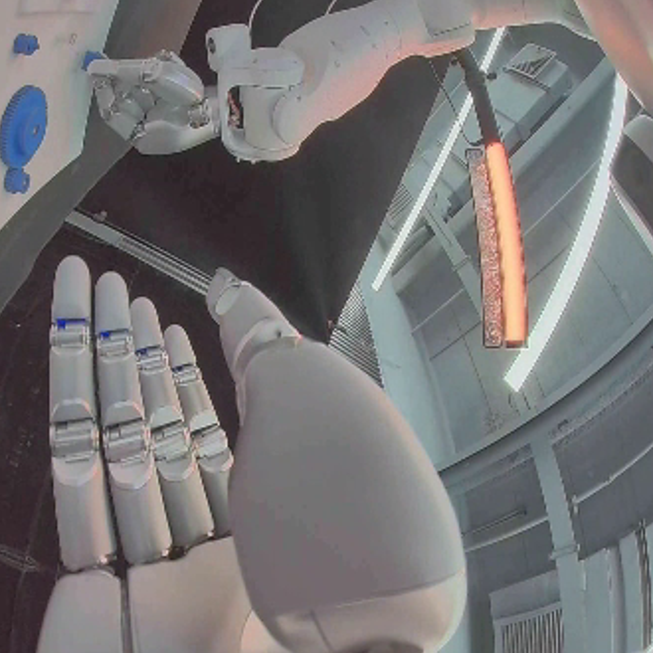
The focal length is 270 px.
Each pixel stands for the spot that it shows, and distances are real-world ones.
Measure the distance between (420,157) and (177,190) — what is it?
11.678ft

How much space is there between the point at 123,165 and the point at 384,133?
1.176 meters

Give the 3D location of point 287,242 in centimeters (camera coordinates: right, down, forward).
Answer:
(-17.3, -32.0, 124.2)

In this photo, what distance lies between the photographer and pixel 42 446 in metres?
0.412

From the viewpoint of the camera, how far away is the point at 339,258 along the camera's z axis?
4.660ft

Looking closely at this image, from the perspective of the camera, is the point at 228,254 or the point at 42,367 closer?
the point at 42,367

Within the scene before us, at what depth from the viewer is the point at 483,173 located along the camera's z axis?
0.573m

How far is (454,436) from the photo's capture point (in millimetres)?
2401

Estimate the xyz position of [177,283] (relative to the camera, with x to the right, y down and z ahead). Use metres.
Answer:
(-0.542, -0.141, 0.882)

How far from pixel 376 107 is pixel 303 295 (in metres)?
0.849

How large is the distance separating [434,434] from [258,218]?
207.9 centimetres

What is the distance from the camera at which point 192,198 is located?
0.946 metres

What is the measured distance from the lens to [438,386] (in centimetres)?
259.5

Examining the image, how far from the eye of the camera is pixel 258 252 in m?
1.184

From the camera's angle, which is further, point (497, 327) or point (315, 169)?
point (315, 169)

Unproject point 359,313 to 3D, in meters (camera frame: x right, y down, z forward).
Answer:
(0.243, -0.078, 2.002)

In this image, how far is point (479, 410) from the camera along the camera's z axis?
2.354 meters

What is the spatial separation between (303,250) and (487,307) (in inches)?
36.09

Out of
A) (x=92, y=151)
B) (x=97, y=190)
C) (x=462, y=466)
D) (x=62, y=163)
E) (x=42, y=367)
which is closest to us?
(x=62, y=163)

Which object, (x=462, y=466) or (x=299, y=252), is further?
(x=462, y=466)

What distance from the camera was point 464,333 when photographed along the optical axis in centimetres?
260.5

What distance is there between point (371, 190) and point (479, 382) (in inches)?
75.22

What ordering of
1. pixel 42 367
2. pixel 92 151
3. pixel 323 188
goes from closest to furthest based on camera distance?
pixel 92 151
pixel 42 367
pixel 323 188
